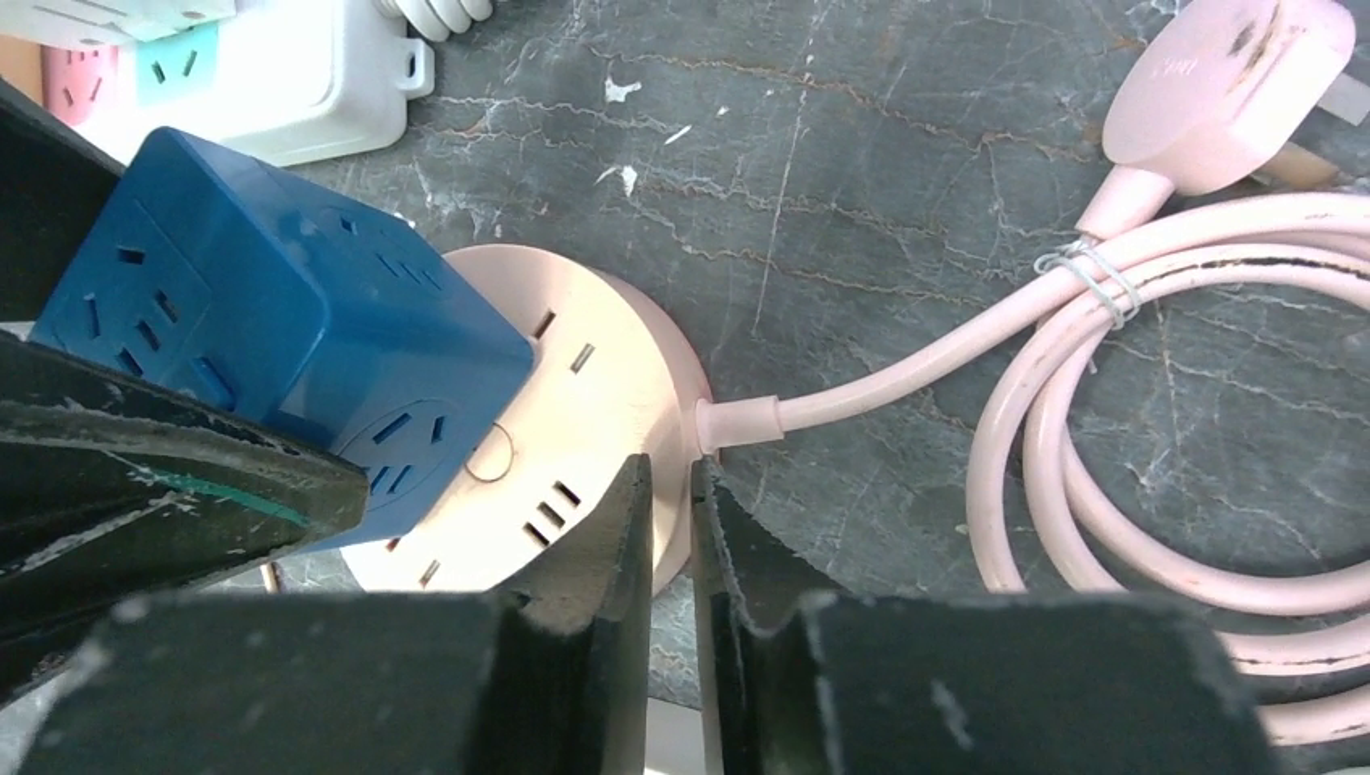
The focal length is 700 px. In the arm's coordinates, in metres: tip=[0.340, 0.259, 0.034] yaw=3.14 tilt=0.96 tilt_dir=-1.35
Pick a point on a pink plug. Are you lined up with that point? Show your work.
Pink plug: at (1235, 73)
Where the gripper would land if lowered vertically: (712, 459)
Offset right in the picture ~ 0.105 m
Offset up in the picture ~ 0.073 m
Picture right, in the arm's axes = (cos(yaw), sin(yaw)) = (cos(3.14), sin(3.14)) = (-1.000, 0.002)
Picture up, in the arm's axes = (-sin(yaw), cos(yaw)) = (-0.002, -1.000)
Move = offset right * picture right + offset up * picture up = 0.105 * (-1.000, 0.002) + 0.073 * (-0.002, -1.000) = (-0.105, -0.073) m
New position = tip + move = (0.340, 0.259) + (-0.105, -0.073) = (0.235, 0.186) m
Length of the move = sqrt((-0.105)**2 + (-0.073)**2) = 0.128 m
Lined up (within 0.02 m)? 0.128 >= 0.02, so no
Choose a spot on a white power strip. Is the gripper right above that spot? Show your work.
White power strip: at (288, 81)
Where the gripper would land if lowered vertically: (712, 459)
Offset right in the picture ~ -0.112 m
Offset up in the picture ~ 0.102 m
Picture right, in the arm's axes = (cos(yaw), sin(yaw)) = (cos(3.14), sin(3.14)) = (-1.000, 0.002)
Picture up, in the arm's axes = (-sin(yaw), cos(yaw)) = (-0.002, -1.000)
Move = offset right * picture right + offset up * picture up = -0.112 * (-1.000, 0.002) + 0.102 * (-0.002, -1.000) = (0.112, -0.102) m
New position = tip + move = (0.340, 0.259) + (0.112, -0.102) = (0.452, 0.157) m
Length of the move = sqrt(0.112**2 + (-0.102)**2) = 0.151 m
Lined up (within 0.02 m)? 0.151 >= 0.02, so no
